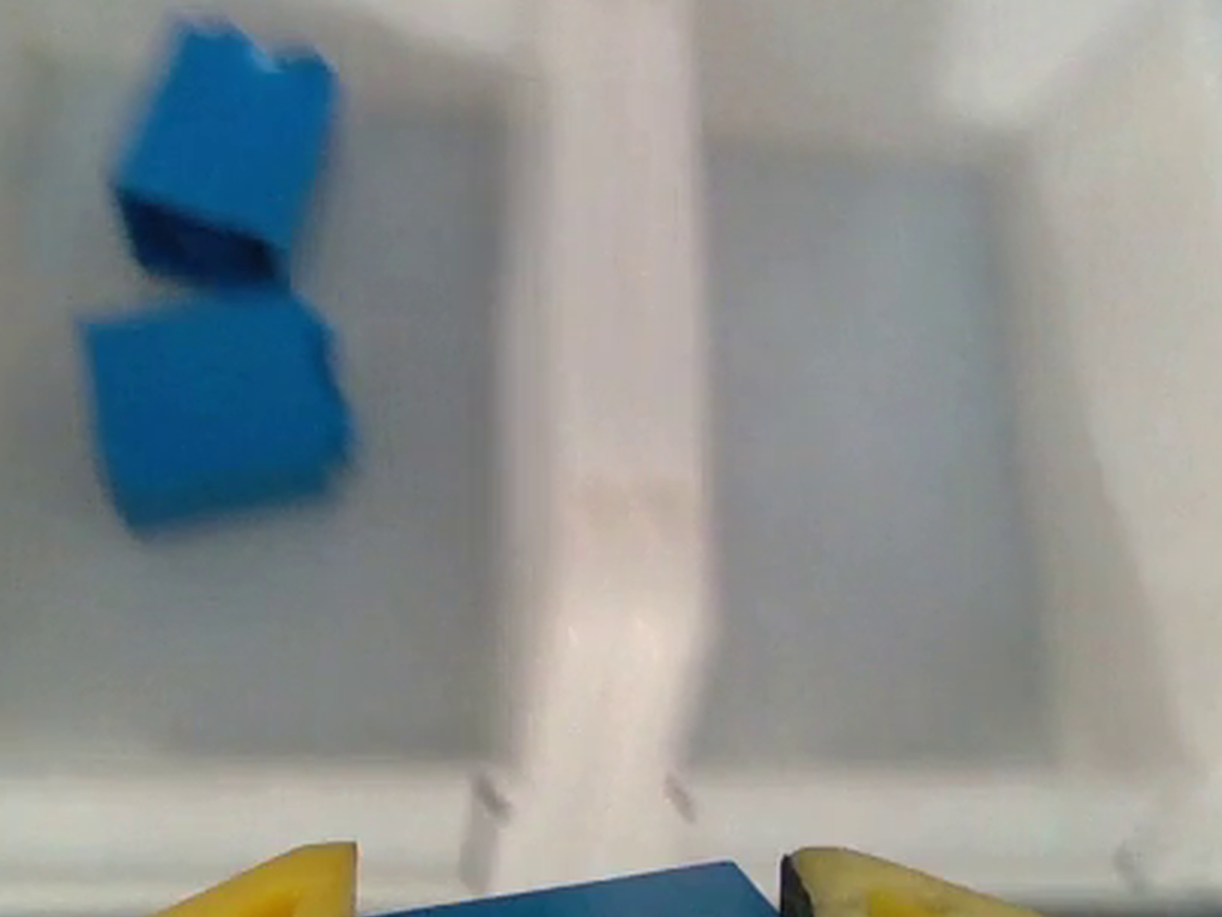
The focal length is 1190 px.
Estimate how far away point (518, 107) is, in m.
0.232
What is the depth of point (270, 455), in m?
0.203
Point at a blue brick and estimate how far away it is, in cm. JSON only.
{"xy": [219, 400], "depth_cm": 20.5}
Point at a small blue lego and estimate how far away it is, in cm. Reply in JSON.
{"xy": [219, 167], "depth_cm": 21.8}
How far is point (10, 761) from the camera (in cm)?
21.0
